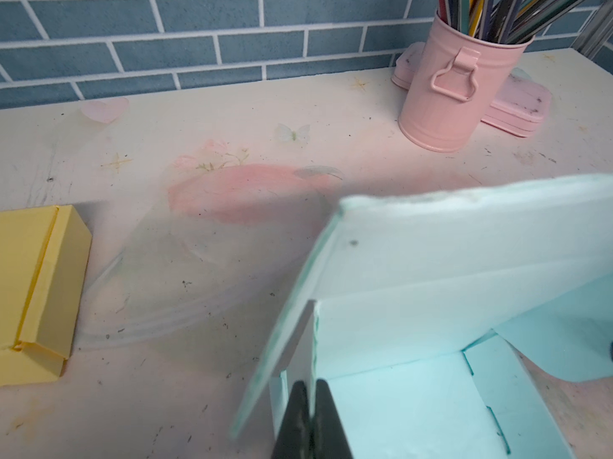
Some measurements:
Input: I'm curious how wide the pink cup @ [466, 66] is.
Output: ~0.084 meters
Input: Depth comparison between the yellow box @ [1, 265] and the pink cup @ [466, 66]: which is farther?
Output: The pink cup
